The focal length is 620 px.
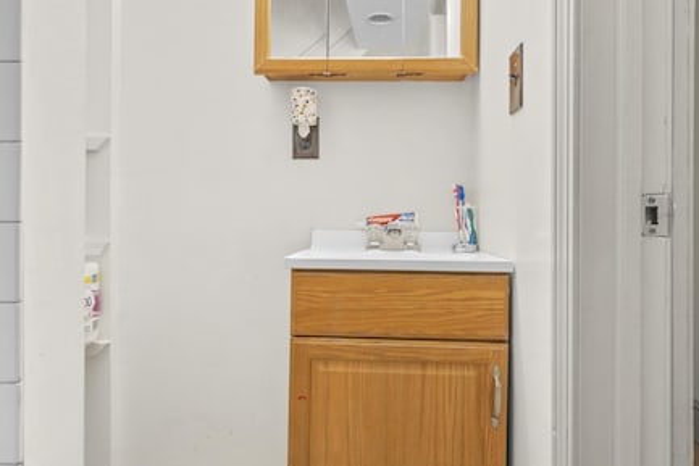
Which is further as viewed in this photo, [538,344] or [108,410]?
[108,410]

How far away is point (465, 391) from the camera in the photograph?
1.43 meters

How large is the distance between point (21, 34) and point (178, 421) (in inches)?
53.9

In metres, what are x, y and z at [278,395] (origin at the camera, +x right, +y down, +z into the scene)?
(-0.22, 0.51, 1.94)

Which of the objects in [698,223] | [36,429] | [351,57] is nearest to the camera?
[36,429]

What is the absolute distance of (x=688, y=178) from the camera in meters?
0.89

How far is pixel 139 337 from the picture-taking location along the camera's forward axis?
6.37 ft

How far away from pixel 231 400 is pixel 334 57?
1.10m

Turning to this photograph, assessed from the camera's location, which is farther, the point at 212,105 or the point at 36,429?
the point at 212,105

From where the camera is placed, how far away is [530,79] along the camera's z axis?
3.90 feet

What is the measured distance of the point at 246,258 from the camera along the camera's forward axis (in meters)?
1.92

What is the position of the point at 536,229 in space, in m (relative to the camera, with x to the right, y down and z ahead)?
(0.35, -0.01, 1.14)

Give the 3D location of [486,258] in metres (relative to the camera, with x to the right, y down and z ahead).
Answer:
(0.33, 0.06, 1.47)

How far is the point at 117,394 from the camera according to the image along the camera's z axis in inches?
75.6

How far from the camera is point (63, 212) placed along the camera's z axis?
1024 millimetres

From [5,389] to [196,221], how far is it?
3.46 ft

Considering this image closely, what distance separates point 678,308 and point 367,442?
0.81 metres

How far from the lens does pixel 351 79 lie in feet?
6.17

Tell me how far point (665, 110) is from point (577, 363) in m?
0.39

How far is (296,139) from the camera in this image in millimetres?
1901

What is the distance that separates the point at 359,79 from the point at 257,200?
486mm

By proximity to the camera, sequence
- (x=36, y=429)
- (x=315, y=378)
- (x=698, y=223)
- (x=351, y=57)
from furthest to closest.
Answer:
(x=698, y=223), (x=351, y=57), (x=315, y=378), (x=36, y=429)

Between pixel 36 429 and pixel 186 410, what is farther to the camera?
pixel 186 410
